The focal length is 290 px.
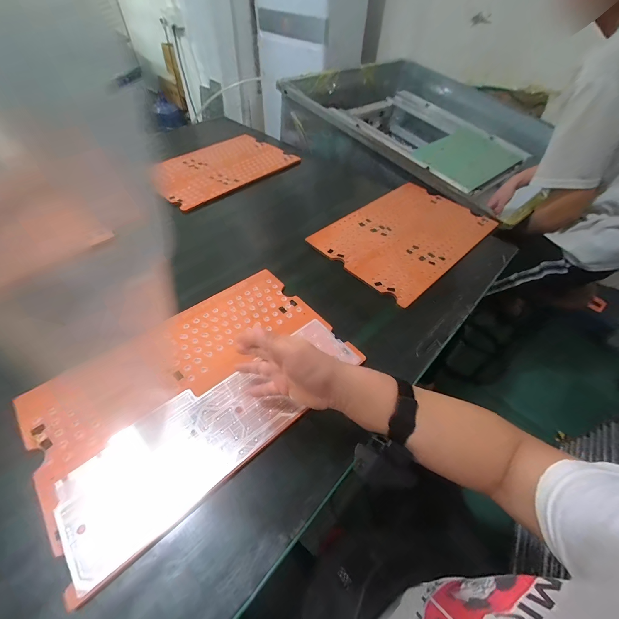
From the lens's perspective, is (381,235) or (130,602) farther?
(381,235)

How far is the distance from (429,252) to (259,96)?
1810mm

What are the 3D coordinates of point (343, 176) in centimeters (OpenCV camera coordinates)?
(13.4, -53.0, 115.5)

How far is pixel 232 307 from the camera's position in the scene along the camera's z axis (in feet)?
1.731

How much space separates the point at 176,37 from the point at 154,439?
89.94 inches

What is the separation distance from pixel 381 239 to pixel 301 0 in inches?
53.76

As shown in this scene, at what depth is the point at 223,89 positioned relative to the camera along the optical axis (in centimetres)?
176.1

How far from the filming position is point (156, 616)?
0.288m

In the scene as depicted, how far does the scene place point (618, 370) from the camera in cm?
118.0

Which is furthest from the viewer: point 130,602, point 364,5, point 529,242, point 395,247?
point 364,5

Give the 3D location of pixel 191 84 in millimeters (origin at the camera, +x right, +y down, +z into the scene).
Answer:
(-756, -1450, 1870)

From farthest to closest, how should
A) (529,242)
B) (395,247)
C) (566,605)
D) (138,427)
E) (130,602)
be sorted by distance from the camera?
(529,242)
(395,247)
(138,427)
(130,602)
(566,605)

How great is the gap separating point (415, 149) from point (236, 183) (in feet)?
3.064

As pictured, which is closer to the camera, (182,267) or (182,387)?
(182,387)

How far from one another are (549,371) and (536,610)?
4.854 feet

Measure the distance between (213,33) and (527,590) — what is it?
2326 mm

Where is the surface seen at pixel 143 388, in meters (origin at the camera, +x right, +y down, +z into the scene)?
(-0.246, 0.116, 0.430)

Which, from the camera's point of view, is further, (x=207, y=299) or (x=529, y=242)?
(x=529, y=242)

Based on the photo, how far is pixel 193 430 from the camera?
0.389 metres

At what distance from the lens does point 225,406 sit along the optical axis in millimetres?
412

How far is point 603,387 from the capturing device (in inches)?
48.58

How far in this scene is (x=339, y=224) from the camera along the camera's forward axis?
2.298 ft

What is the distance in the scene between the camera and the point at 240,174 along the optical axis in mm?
840
